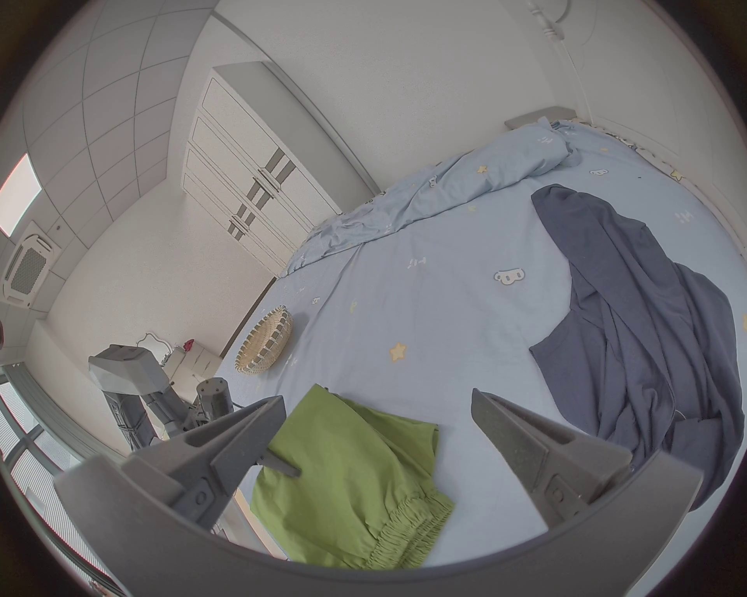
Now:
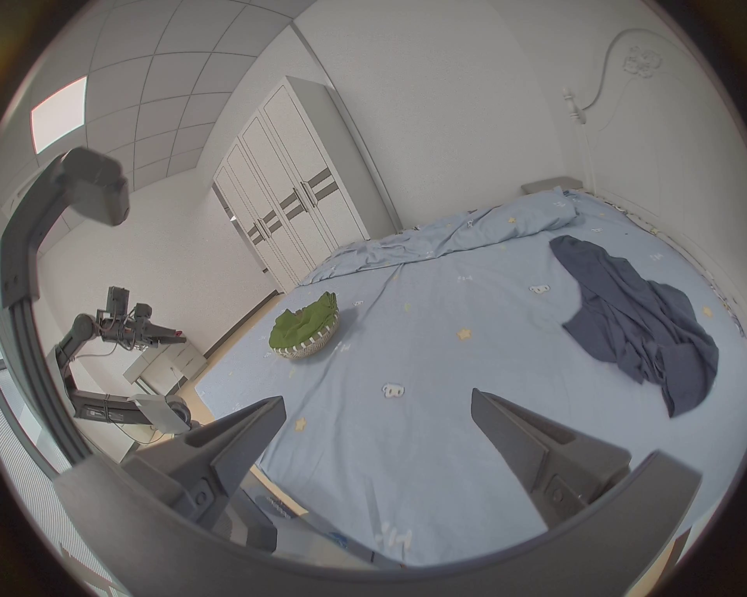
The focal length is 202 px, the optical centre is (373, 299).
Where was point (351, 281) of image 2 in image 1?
[316, 271]
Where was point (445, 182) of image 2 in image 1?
[415, 132]
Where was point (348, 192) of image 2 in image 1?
[307, 169]
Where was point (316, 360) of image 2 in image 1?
[273, 375]
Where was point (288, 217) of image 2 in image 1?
[259, 207]
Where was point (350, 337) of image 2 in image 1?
[299, 348]
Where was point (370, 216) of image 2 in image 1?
[339, 187]
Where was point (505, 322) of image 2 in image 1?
[450, 336]
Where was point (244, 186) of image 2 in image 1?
[209, 187]
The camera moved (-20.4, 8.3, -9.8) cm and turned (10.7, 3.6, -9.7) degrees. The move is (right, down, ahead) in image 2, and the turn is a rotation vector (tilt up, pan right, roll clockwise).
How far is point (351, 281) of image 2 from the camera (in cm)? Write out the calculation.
Match in image 1: (316, 271)
Lens distortion: small
With the camera's turn undone = (316, 271) rotated by (-10.7, -3.6, 9.7) degrees = (305, 298)
Disparity in x = 305 - 351 = -46 px
Pixels from centre = 305 - 373 = -68 px
Depth = (focal length * move right - pixels from centre * move ahead) / disparity = (202 * (-20.4) - (-68) * (-9.8)) / (-46) = (-4120.8 - 666.4) / (-46) = -4787.2 / (-46) = 104.1 cm
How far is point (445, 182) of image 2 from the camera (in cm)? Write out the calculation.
Match in image 1: (415, 132)
Lens distortion: too large to triangulate
Depth ≈ 150.5 cm
